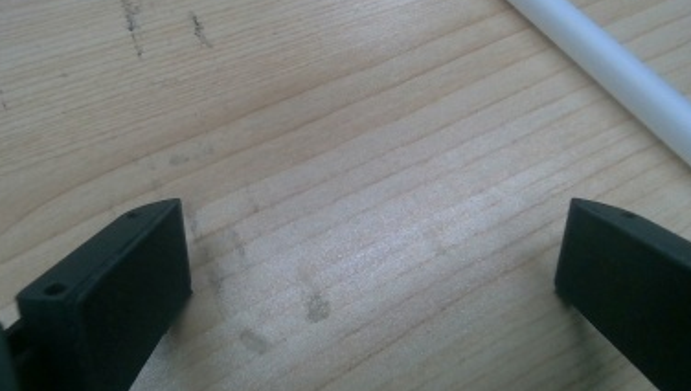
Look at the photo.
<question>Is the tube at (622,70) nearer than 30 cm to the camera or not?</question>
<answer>Yes.</answer>
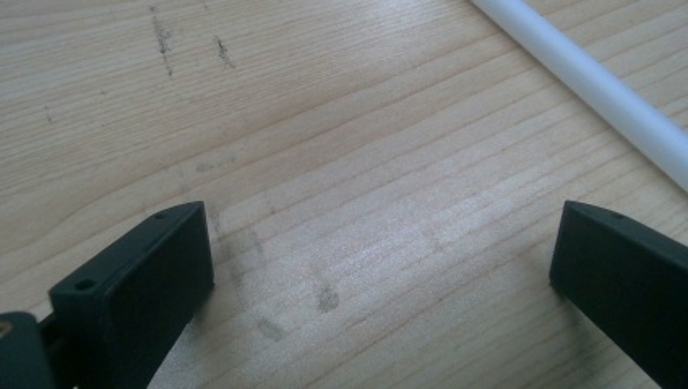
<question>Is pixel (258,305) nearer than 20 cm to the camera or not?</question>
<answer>Yes.</answer>
